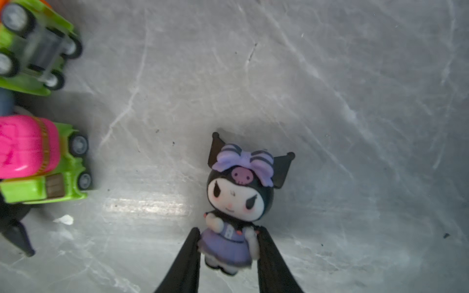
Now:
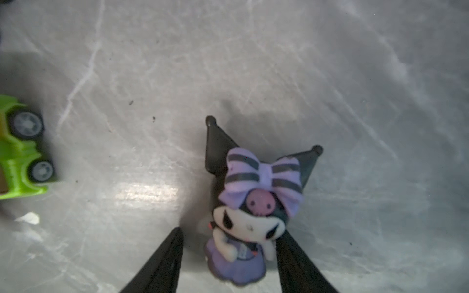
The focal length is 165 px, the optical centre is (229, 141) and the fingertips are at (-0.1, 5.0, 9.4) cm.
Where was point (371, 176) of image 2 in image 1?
[335, 191]
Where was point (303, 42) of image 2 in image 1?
[283, 93]
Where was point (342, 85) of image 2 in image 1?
[311, 123]
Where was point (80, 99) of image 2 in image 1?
[119, 127]
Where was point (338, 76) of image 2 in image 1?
[307, 117]
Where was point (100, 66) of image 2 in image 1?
[136, 104]
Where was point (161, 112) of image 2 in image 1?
[179, 138]
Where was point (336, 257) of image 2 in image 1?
[311, 257]
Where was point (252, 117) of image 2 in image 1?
[246, 144]
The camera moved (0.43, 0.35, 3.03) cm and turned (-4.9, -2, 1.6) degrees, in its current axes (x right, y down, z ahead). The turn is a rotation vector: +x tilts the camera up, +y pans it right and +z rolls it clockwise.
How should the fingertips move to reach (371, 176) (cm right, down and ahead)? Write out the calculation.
Same point in image 1: (335, 191)
Lens distortion: small
Corrected for the turn = (335, 191) rotated by (4.9, 2, -1.6) degrees = (342, 174)
Parallax in x = 342 - 371 = -29 px
Pixels from centre = 342 - 229 = 113 px
Depth = (focal length * move right - pixels from centre * move ahead) / parallax = (165 * 0.43 - 113 * 3.03) / (-29) = (70.95 - 342.39) / (-29) = -271.44 / (-29) = 9.4 cm
Right of the camera = (x - centre x) * depth / focal length = (371 - 229) * 9.4 / 165 = 8.1 cm
Down from the camera = (y - centre y) * depth / focal length = (176 - 141) * 9.4 / 165 = 2.0 cm
From the fingertips = (right, down, depth) - fingertips = (8.1, 2.0, 9.4) - (-0.1, 5.0, 9.4) = (8.2, -3.0, 0.0) cm
Between the fingers? no
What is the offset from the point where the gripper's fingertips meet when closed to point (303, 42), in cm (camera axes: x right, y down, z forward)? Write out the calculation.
Same point in image 1: (283, 93)
Lens distortion: small
Corrected for the turn = (283, 93) rotated by (4.9, 2, -1.6) degrees = (290, 75)
Parallax in y = 75 - 42 = 33 px
Pixels from centre = 75 - 141 = -66 px
Depth = (focal length * move down - pixels from centre * move ahead) / parallax = (165 * 0.35 - (-66) * 3.03) / 33 = (57.75 - (-199.98)) / 33 = 257.73 / 33 = 7.8 cm
Right of the camera: about 3.5 cm
Down from the camera: about -4.4 cm
From the fingertips = (right, down, depth) - fingertips = (3.5, -4.4, 7.8) - (-0.1, 5.0, 9.4) = (3.6, -9.4, -1.6) cm
Between the fingers? no
